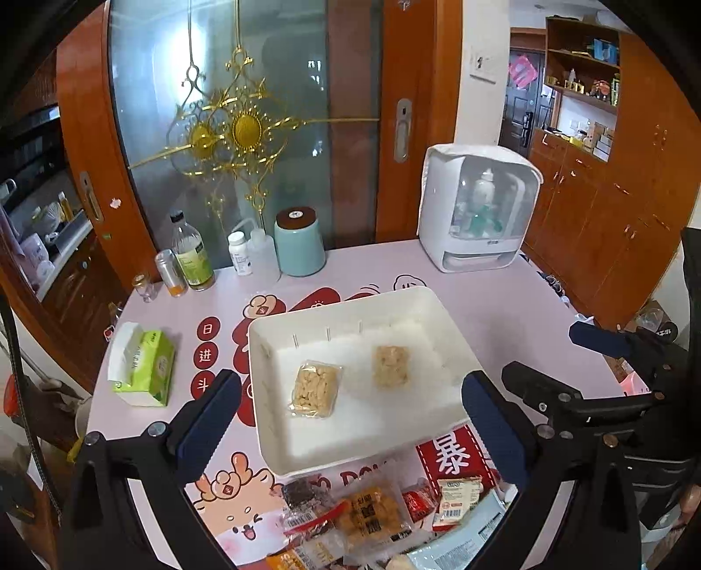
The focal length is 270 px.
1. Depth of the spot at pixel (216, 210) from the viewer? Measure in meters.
0.588m.
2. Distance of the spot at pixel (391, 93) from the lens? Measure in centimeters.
46.7cm.
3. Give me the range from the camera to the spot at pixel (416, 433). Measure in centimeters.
36.3cm.
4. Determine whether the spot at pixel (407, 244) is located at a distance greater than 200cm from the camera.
No.
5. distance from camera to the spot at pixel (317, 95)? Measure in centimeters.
45.8cm.
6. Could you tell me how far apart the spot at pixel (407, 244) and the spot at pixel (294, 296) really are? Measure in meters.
0.342m.
